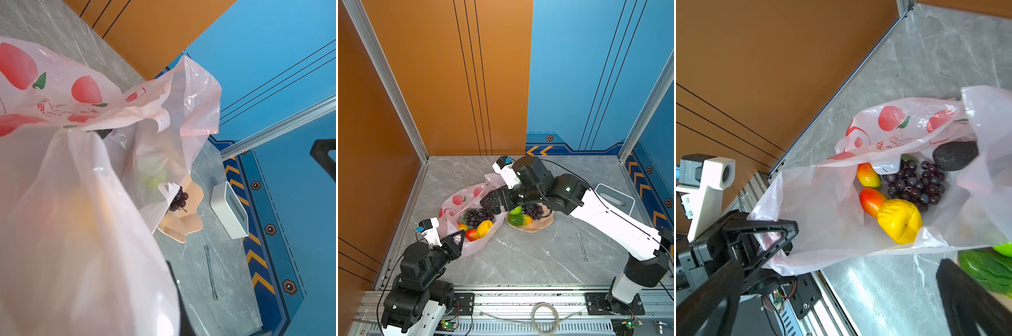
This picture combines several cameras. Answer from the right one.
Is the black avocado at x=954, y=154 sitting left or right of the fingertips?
right
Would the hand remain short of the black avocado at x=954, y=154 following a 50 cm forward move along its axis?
nope
